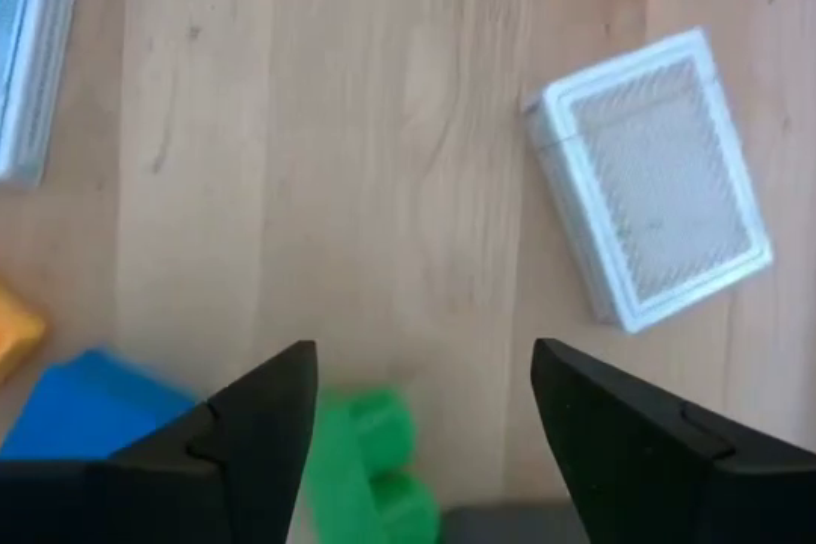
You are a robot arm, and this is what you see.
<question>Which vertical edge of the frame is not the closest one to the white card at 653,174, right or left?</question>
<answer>Left</answer>
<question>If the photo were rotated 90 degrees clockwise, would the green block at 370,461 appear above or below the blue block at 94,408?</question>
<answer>Below</answer>
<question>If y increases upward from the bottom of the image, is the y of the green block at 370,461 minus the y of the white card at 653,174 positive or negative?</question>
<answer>Negative</answer>
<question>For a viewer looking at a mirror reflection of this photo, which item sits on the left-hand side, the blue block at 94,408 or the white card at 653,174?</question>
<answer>The white card</answer>
